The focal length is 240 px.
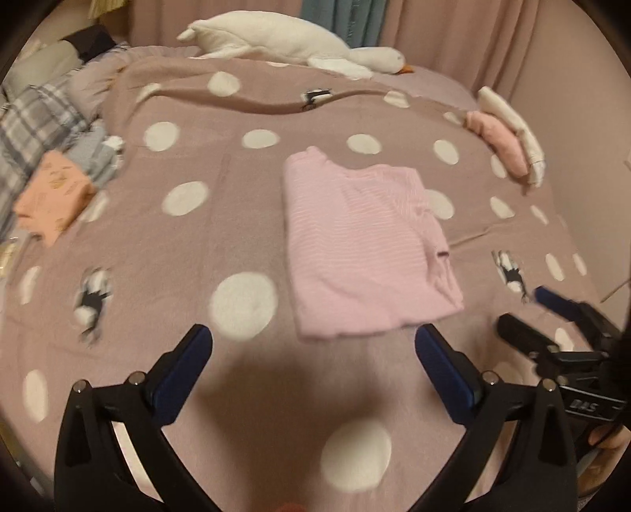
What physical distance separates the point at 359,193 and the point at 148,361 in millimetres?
320

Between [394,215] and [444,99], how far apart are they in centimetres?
75.8

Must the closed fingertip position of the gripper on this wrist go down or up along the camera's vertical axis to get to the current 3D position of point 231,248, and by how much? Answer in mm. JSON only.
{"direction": "up", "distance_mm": 46}

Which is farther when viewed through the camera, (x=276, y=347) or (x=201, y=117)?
(x=201, y=117)

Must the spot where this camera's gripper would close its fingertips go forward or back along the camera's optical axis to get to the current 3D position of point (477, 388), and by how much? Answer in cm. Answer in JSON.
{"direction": "back", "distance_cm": 7.2}

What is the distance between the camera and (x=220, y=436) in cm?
15.0

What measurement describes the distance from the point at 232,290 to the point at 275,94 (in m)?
0.417

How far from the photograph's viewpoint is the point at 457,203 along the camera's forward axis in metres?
0.365

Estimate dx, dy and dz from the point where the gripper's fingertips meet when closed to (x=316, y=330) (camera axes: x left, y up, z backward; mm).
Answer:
(0, -33, -88)

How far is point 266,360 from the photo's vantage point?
0.198 meters

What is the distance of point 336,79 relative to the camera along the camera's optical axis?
0.464 metres

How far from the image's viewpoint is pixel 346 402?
0.183m

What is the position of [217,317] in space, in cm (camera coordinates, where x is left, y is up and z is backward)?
(9.6, -5.7, -21.6)

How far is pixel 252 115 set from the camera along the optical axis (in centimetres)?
42.3

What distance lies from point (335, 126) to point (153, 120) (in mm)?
376

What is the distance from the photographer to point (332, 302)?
23.6 cm

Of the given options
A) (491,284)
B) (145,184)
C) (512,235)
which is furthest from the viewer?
(512,235)

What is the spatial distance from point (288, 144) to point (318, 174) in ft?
0.481

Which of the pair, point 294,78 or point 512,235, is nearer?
point 512,235

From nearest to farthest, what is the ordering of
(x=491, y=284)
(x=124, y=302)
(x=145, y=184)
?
1. (x=124, y=302)
2. (x=491, y=284)
3. (x=145, y=184)

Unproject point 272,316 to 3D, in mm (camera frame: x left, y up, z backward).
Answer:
(42, -55, -223)

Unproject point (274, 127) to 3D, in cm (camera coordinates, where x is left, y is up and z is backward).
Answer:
(8.3, 25.9, -42.6)

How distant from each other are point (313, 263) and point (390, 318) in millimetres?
98

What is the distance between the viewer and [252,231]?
279 millimetres

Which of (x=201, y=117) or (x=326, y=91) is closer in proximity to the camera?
(x=201, y=117)

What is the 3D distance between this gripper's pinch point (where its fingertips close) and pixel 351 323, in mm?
106

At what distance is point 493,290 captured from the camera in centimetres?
27.2
